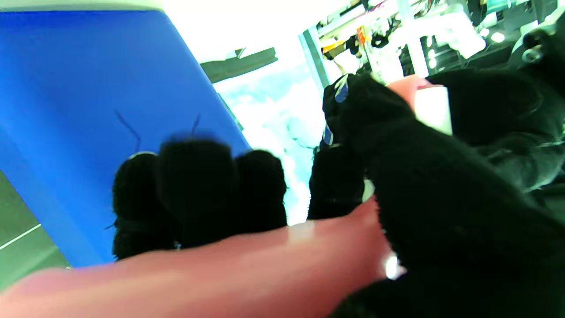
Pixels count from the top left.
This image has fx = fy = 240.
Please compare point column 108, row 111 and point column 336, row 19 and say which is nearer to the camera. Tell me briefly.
Point column 108, row 111 sits closer.
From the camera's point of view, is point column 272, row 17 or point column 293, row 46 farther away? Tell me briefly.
Point column 293, row 46.
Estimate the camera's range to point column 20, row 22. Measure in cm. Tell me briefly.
It's roughly 16.4 centimeters from the lens.
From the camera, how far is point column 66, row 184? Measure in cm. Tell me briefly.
It's 17.6 centimeters away.
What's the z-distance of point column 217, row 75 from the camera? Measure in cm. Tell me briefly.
Around 68.1 centimeters.
